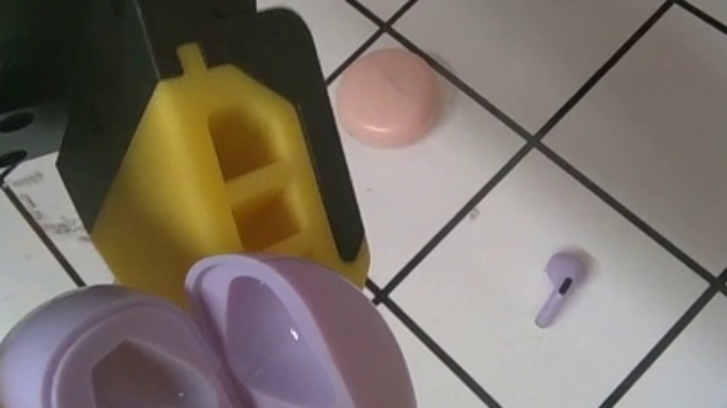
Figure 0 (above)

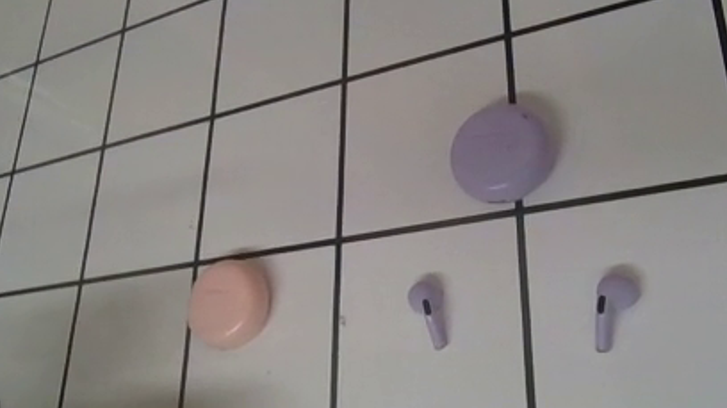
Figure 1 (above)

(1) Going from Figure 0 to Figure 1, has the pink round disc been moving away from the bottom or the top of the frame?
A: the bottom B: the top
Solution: B: the top
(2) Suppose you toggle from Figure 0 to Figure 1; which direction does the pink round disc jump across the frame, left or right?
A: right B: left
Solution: B: left
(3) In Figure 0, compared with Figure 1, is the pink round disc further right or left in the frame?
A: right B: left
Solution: A: right
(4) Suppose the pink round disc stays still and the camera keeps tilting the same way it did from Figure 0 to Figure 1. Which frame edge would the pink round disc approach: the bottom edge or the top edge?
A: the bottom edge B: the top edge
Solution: A: the bottom edge
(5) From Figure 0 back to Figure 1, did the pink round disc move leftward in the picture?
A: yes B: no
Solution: A: yes
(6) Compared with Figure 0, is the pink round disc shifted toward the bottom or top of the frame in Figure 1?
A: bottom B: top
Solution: A: bottom
